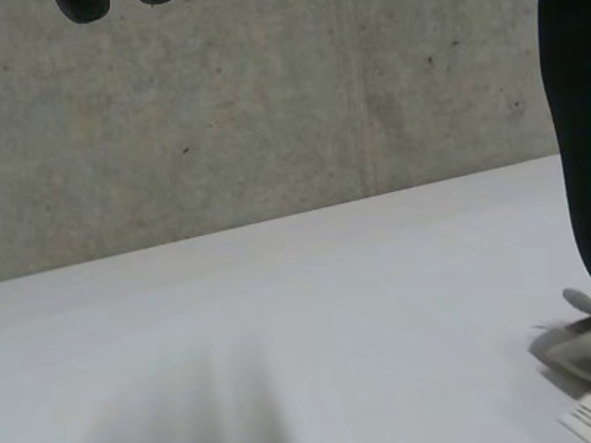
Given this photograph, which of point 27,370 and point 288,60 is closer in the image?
point 27,370

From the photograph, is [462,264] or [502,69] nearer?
[462,264]

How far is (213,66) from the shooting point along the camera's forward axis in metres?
0.640

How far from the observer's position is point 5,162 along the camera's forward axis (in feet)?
2.041

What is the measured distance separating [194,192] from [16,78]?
0.713 feet

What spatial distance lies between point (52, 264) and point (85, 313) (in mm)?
173

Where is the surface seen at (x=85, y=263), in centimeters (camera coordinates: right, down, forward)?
(-23.2, 4.5, 66.0)

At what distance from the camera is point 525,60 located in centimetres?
71.2

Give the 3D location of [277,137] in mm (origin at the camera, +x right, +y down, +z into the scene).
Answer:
(-20, -99, 672)

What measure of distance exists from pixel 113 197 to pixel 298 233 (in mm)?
212

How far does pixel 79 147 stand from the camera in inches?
24.93

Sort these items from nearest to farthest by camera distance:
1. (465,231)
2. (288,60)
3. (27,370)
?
(27,370)
(465,231)
(288,60)

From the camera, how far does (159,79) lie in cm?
63.3

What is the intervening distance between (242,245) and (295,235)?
56 millimetres

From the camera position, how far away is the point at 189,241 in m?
0.666

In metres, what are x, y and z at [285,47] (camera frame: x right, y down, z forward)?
(-0.012, -0.200, 0.651)

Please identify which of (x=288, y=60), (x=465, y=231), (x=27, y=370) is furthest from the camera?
(x=288, y=60)

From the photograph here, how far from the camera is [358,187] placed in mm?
704

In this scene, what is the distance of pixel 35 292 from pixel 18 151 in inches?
5.98

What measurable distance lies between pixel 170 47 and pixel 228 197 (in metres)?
0.178

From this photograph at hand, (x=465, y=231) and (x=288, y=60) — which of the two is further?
(x=288, y=60)

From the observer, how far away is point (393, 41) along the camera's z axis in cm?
67.3

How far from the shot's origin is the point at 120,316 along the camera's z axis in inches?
19.12
